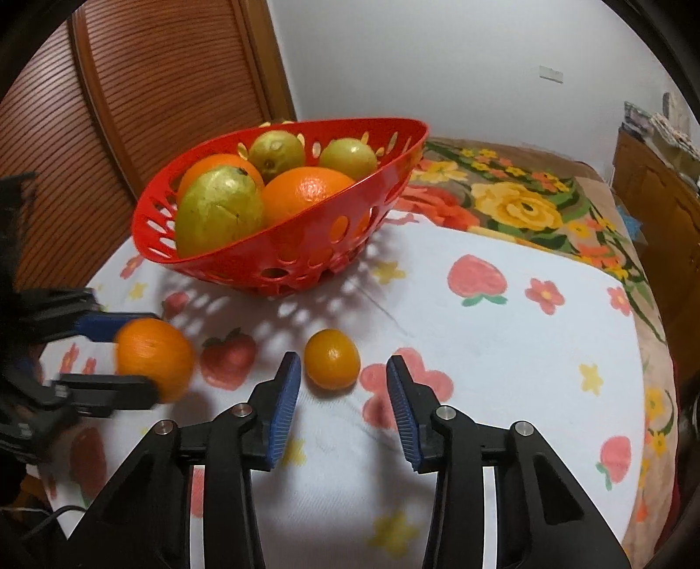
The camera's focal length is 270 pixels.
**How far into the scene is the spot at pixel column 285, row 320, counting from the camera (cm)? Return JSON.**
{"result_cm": 19.3}

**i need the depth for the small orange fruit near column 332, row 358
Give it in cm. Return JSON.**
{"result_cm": 13.8}

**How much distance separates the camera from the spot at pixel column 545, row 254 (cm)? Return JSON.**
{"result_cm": 19.1}

